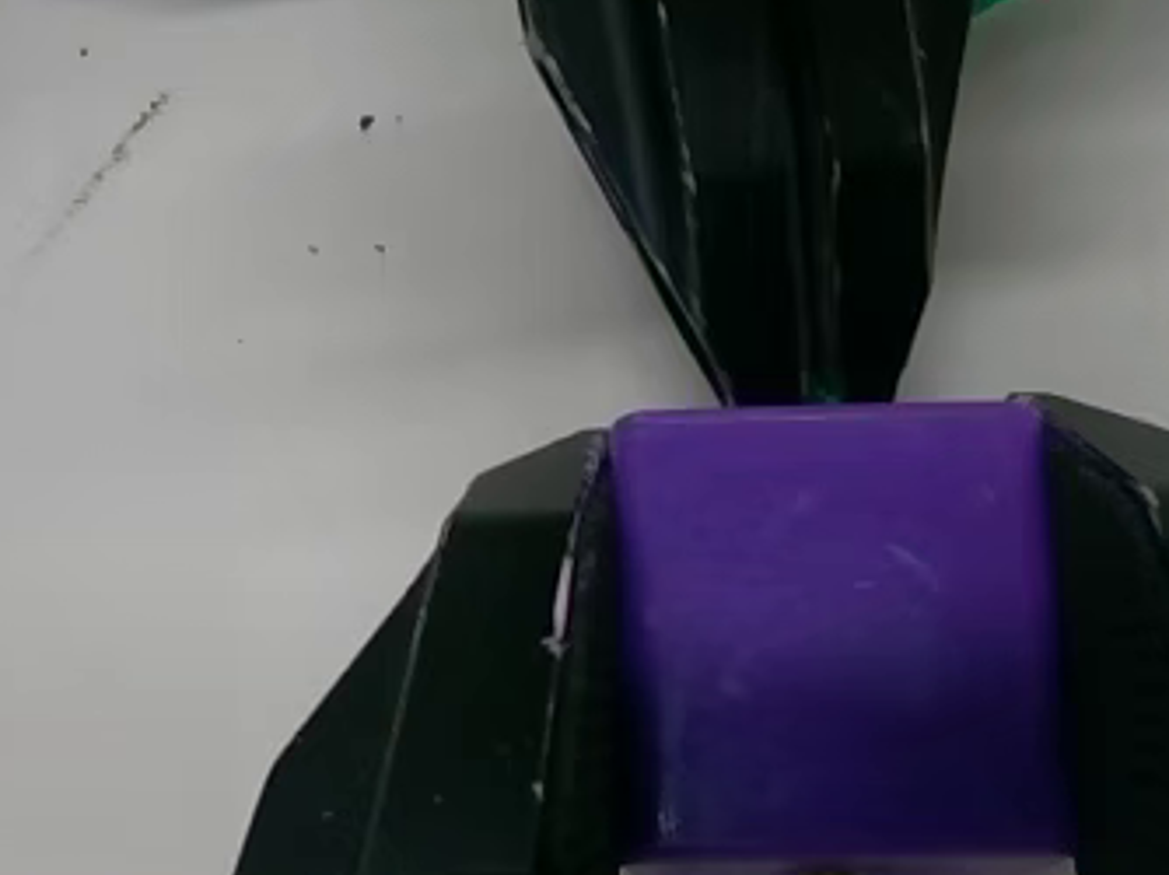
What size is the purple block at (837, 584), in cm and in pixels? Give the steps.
Real size ≈ 2.8 cm
Endpoints: (827, 407), (855, 864)
Size in the image = √((855 − 827)² + (864 − 407)²) = 458 px
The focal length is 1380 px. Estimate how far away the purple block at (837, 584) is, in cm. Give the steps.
Distance from the camera = focal length × real size / size in the image = 1380 × 2.8 / 458 = 8.4 cm
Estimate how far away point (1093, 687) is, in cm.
7.9
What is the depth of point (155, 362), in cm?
12.6
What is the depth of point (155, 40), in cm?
14.4
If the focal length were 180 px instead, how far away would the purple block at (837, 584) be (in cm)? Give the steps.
Distance from the camera = focal length × real size / size in the image = 180 × 2.8 / 458 = 1.1 cm
